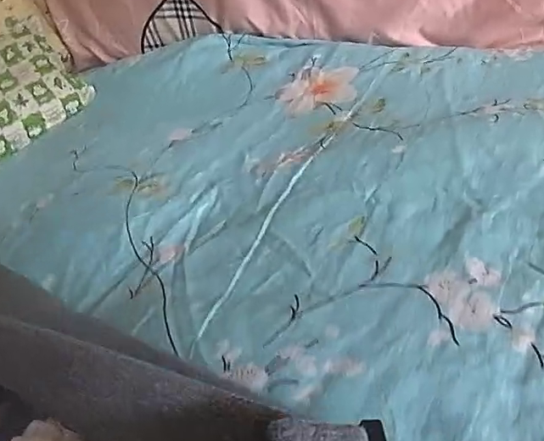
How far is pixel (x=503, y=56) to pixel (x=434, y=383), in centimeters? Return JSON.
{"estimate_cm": 47.6}
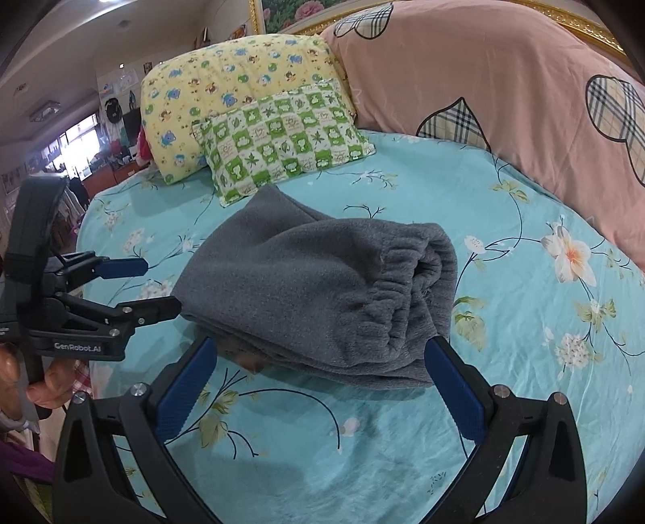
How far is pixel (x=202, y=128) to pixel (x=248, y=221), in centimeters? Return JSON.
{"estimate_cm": 37.5}
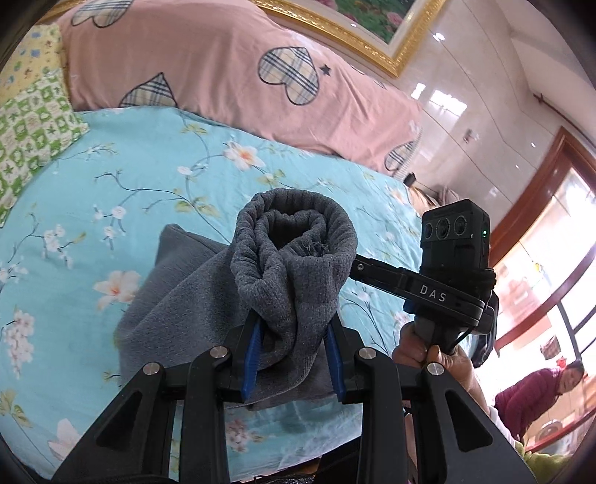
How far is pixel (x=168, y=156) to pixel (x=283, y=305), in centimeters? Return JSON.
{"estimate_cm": 47.8}
